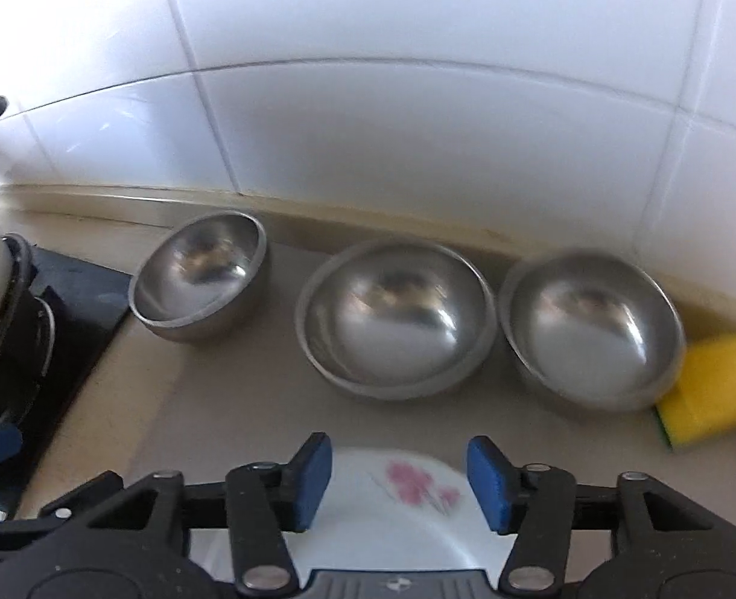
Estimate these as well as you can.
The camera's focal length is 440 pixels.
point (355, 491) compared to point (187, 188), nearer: Point (355, 491)
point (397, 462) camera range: 8.9 in
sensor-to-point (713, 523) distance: 2.2 in
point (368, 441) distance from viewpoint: 10.3 in
